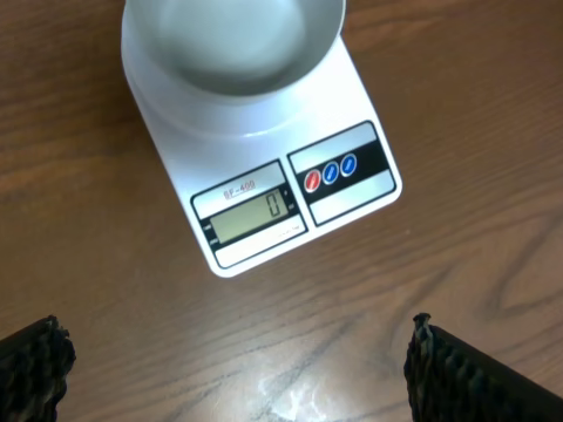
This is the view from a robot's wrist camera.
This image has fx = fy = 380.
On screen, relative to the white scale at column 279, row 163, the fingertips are lower.
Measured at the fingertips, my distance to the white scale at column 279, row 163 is 7.2in.
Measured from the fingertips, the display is 6.8in away.
